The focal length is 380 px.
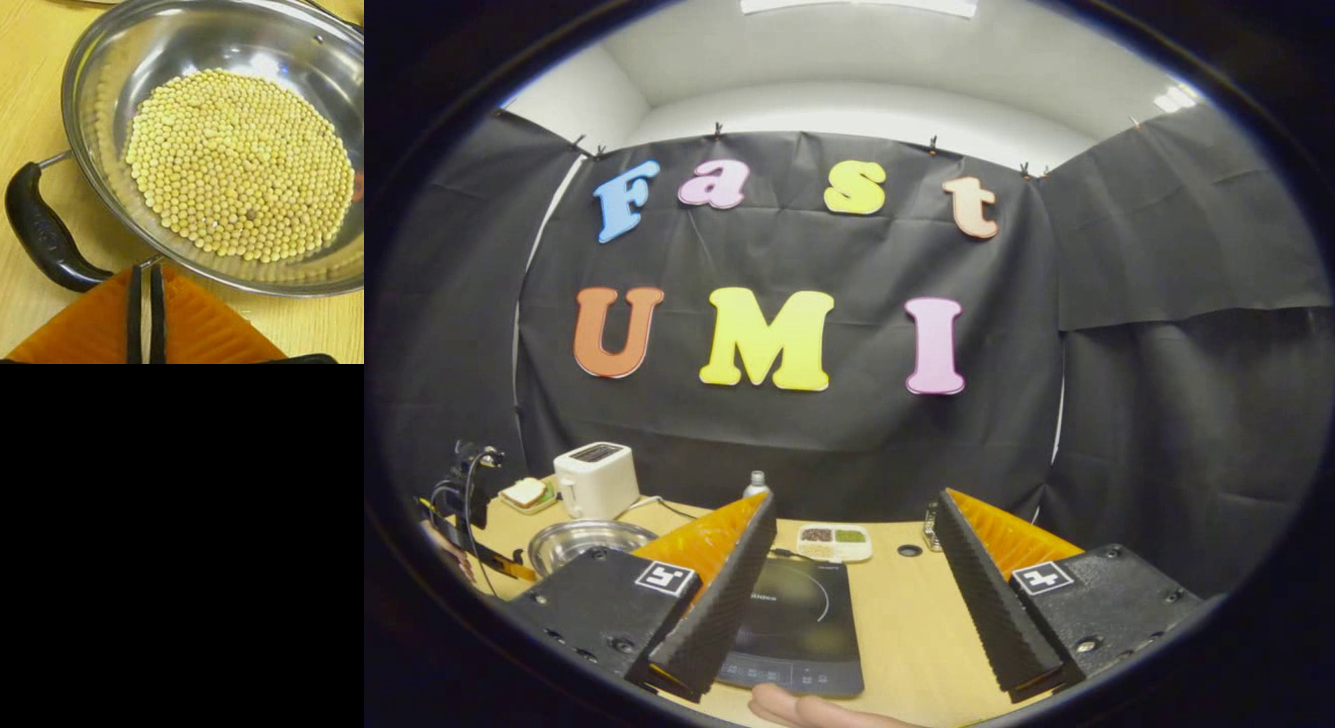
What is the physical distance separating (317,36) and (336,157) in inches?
4.56

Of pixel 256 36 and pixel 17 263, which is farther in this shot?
pixel 256 36

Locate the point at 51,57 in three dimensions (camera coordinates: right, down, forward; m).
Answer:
(-0.113, -0.120, 0.287)

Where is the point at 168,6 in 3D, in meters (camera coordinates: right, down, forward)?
(-0.009, -0.148, 0.246)

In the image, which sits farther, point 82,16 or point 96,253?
point 82,16

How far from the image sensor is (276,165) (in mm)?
257

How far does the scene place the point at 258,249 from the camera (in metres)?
0.222

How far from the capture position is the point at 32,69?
275 mm

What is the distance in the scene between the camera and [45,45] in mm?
293

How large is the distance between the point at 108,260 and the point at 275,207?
113mm

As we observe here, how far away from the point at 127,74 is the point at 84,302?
185mm

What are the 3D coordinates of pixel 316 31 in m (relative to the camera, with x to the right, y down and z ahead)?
(0.115, -0.137, 0.271)

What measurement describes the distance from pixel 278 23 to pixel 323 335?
0.878ft

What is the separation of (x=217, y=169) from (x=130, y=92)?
0.087m

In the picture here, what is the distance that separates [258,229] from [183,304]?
11.6 cm

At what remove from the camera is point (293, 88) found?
29.4cm

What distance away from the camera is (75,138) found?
0.574ft

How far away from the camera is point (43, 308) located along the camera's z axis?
185mm

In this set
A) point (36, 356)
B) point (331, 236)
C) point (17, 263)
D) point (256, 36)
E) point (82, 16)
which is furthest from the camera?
point (82, 16)

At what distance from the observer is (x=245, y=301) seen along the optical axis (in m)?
0.212

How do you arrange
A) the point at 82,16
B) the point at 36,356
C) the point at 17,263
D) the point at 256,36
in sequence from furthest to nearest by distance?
1. the point at 82,16
2. the point at 256,36
3. the point at 17,263
4. the point at 36,356

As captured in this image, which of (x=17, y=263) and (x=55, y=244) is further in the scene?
(x=17, y=263)

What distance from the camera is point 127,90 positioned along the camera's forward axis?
0.251 m
